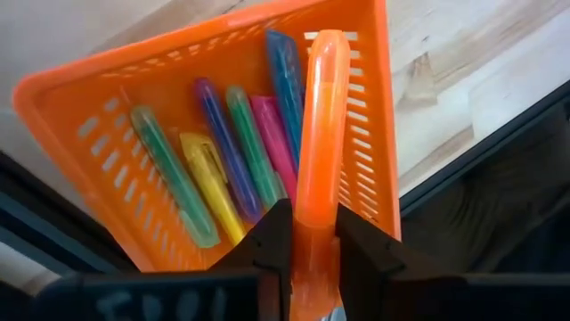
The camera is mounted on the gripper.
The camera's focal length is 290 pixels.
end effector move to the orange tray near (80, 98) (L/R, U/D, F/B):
7.9 centimetres left, 4.3 centimetres up, 0.0 centimetres back
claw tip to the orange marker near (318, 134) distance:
4.1 centimetres
